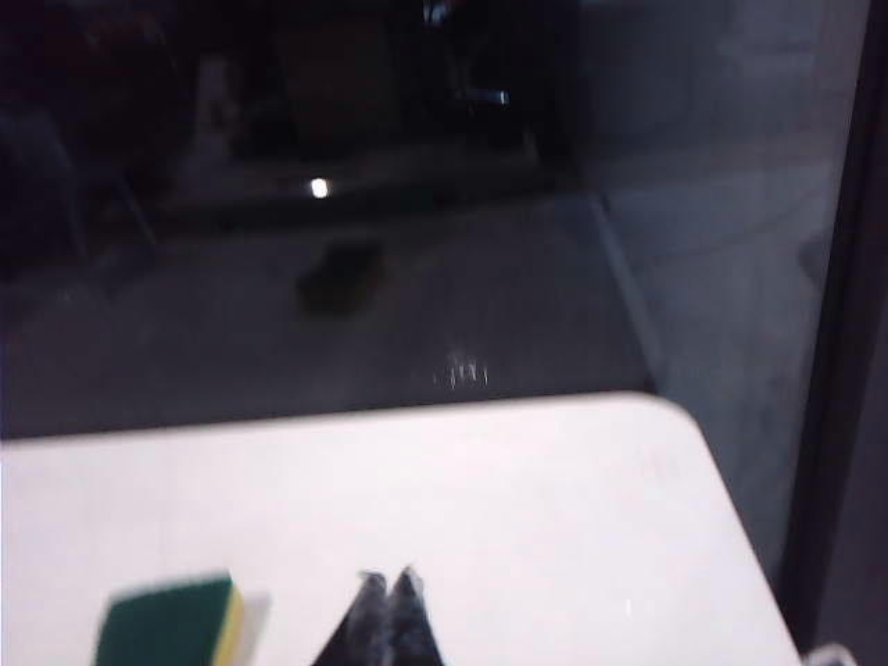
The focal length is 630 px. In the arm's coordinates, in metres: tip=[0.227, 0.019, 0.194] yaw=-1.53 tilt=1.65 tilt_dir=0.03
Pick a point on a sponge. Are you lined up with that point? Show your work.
Sponge: at (186, 625)
Going straight down, the gripper lands: below the picture
Gap right in the picture ≈ -0.162 m
Gap up in the picture ≈ 0.154 m
Picture right, in the arm's axes = (cos(yaw), sin(yaw)) = (cos(-1.53), sin(-1.53)) = (0.041, -0.999)
Picture up, in the arm's axes = (-sin(yaw), cos(yaw)) = (0.999, 0.041)
Move = gap right · picture right + gap up · picture up = -0.162 · (0.041, -0.999) + 0.154 · (0.999, 0.041) = (0.147, 0.168) m
Target = tip + move = (0.227, 0.019) + (0.147, 0.168) = (0.374, 0.187) m
Length of the move = √(0.147² + 0.168²) = 0.223 m
Lined up (within 0.02 m)? 0.223 ≥ 0.02, so no
